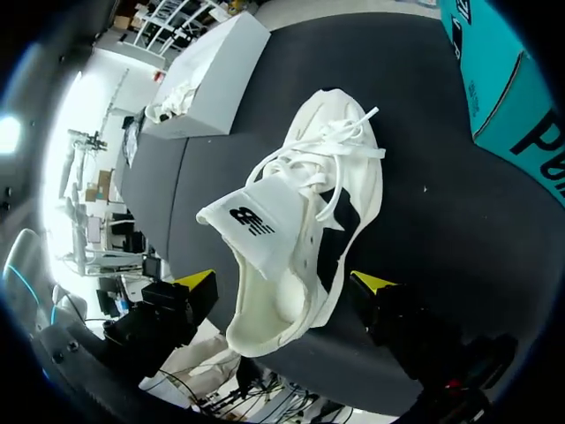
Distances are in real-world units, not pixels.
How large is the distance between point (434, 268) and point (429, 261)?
11mm

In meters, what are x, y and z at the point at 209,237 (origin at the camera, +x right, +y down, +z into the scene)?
(-0.143, 0.055, 0.336)

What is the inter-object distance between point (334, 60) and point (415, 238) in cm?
27.9

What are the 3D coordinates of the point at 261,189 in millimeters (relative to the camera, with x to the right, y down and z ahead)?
(-14, -12, 117)

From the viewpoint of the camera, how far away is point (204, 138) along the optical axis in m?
0.376

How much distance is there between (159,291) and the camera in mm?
65

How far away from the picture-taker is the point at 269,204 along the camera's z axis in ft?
0.368

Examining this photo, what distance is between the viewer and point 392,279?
0.556 ft

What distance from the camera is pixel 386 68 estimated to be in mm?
177

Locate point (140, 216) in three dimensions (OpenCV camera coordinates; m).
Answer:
(-0.626, 0.037, 0.642)

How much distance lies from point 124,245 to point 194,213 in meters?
3.989

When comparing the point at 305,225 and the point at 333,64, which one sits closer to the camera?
the point at 305,225

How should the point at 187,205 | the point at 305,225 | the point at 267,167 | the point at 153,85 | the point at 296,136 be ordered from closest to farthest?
the point at 305,225 → the point at 267,167 → the point at 296,136 → the point at 187,205 → the point at 153,85

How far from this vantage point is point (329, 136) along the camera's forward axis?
0.134 metres

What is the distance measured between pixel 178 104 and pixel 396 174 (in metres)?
0.439

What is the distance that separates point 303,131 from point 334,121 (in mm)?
32

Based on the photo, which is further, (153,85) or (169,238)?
(153,85)

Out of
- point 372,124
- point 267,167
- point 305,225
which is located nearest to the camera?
point 305,225

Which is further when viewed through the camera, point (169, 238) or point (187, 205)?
point (169, 238)

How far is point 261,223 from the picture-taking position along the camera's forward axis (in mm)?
99

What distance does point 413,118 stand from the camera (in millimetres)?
163

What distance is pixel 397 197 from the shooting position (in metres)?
0.174

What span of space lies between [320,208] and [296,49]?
1.090 ft
